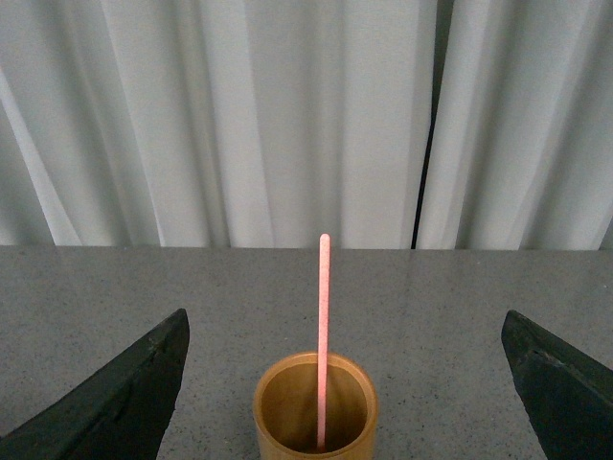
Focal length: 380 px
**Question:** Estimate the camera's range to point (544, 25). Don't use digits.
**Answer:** Four hundred eighty-one millimetres.

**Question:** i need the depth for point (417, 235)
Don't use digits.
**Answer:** Six hundred sixty-eight millimetres.

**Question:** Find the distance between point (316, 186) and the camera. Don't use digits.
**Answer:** Six hundred twenty-six millimetres.

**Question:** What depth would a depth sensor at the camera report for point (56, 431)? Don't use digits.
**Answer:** Sixty-one millimetres.

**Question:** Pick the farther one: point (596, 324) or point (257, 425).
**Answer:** Point (596, 324).

